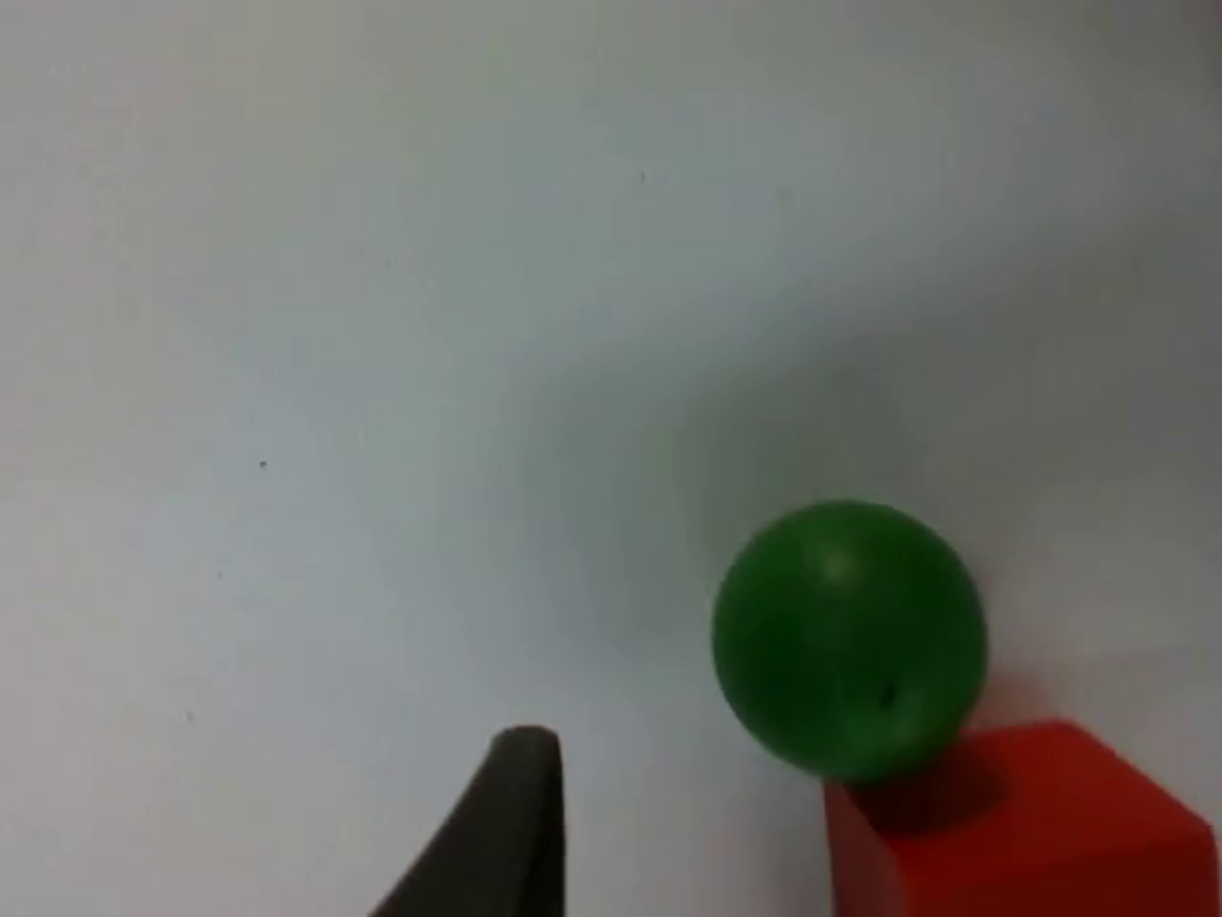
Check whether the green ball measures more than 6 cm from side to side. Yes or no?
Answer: no
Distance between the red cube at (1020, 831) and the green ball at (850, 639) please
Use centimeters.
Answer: 4.1 cm
